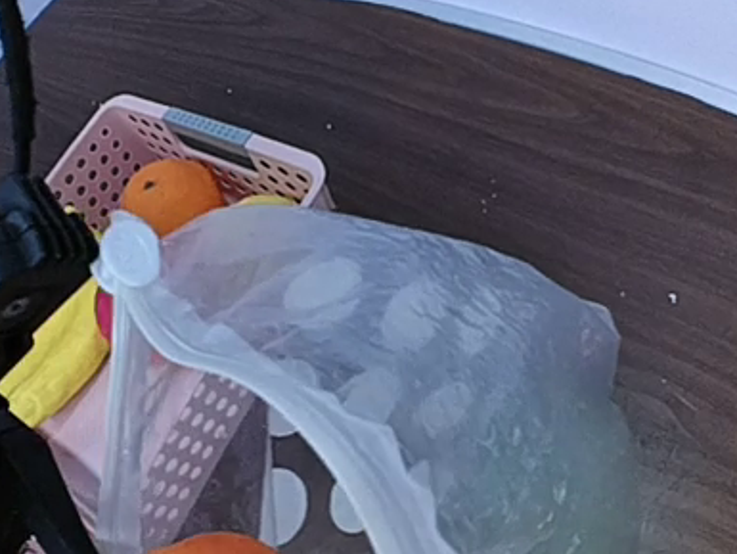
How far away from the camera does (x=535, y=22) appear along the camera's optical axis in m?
0.49

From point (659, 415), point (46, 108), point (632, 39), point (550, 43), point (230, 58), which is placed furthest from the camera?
point (46, 108)

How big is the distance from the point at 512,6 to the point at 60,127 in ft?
1.44

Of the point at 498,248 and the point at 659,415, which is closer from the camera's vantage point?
the point at 659,415

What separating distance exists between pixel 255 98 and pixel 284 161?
0.18 metres

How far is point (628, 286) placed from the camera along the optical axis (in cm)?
38.0

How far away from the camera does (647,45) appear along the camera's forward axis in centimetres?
44.4

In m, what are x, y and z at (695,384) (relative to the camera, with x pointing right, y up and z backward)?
(0.191, -0.062, -0.343)

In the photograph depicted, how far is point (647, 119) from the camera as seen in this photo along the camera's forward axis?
42.8 cm

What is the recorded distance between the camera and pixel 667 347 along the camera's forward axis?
35.7cm

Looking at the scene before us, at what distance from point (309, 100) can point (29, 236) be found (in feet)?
1.35

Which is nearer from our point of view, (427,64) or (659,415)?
(659,415)

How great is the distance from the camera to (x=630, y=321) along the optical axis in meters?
0.37

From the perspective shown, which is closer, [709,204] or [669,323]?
[669,323]

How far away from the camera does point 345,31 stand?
21.21 inches

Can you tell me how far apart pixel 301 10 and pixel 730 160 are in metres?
0.39

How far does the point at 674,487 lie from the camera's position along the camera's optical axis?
321 mm

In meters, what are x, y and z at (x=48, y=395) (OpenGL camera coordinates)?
(-0.222, -0.081, -0.409)

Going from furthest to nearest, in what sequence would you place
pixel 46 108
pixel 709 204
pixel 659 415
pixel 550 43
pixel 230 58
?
pixel 46 108, pixel 230 58, pixel 550 43, pixel 709 204, pixel 659 415

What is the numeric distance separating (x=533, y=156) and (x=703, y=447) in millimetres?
225

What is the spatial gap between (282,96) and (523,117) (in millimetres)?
198

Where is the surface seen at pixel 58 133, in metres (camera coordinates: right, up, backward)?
(-0.306, 0.141, -0.581)

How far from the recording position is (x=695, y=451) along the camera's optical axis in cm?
32.6
